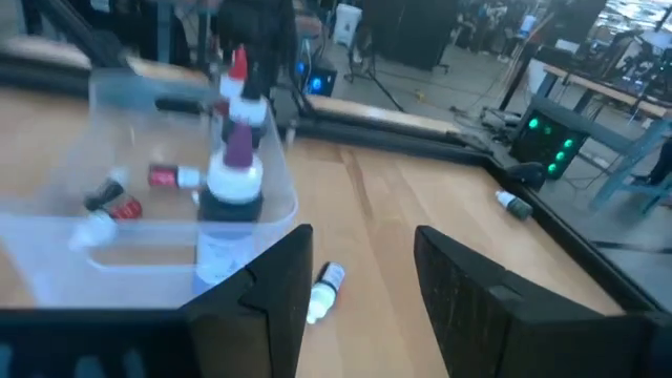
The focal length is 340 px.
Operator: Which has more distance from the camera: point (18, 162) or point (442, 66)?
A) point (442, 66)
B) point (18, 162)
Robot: A) point (442, 66)
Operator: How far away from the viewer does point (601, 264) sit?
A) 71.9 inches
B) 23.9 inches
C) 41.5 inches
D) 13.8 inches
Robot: D) 13.8 inches
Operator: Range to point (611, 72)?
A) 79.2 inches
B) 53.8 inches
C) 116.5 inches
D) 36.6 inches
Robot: C) 116.5 inches
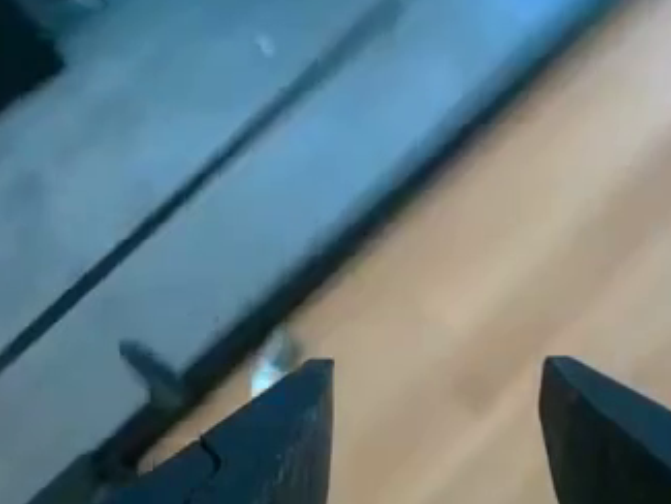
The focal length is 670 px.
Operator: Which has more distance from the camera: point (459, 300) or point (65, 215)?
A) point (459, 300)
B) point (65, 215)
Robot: B) point (65, 215)
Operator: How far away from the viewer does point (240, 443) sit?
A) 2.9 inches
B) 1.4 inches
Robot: A) 2.9 inches
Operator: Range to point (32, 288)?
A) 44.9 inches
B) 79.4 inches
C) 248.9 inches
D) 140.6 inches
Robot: B) 79.4 inches
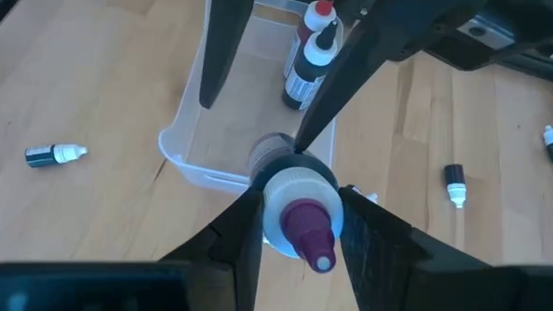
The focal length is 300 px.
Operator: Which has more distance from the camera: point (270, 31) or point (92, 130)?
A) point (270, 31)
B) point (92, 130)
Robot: A) point (270, 31)
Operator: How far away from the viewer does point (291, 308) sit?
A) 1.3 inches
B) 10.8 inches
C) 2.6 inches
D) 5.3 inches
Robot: B) 10.8 inches
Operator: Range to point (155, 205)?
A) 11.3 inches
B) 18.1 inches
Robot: A) 11.3 inches
